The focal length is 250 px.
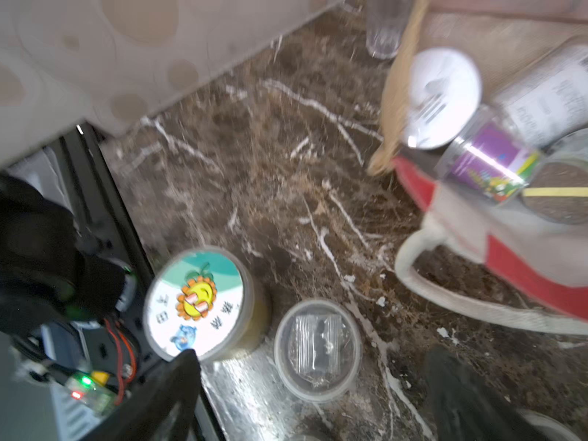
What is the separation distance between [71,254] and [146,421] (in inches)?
8.44

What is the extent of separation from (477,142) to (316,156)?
0.19 m

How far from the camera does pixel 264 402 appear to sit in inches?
9.37

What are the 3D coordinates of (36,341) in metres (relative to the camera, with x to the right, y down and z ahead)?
(-0.279, 0.123, 0.292)

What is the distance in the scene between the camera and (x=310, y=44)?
44.9 cm

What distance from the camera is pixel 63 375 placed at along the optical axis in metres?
0.25

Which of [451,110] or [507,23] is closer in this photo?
[451,110]

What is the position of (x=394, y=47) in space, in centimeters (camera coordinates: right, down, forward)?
(16.7, -26.6, 39.2)

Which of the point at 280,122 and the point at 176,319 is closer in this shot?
the point at 176,319

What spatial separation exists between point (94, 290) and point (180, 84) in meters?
0.39

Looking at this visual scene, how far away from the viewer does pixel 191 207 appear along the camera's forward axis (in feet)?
1.12

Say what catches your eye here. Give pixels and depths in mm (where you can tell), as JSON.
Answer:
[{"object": "sunflower-lidded jar", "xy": [193, 302], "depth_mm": 199}, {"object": "small clear cup", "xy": [316, 349]}]

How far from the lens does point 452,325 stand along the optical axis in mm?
235

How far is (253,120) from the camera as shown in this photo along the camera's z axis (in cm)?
39.2

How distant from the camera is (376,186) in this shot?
31.0 centimetres

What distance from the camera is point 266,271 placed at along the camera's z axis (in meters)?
0.29

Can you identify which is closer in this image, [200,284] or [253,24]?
[200,284]

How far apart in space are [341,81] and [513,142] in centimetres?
27.7
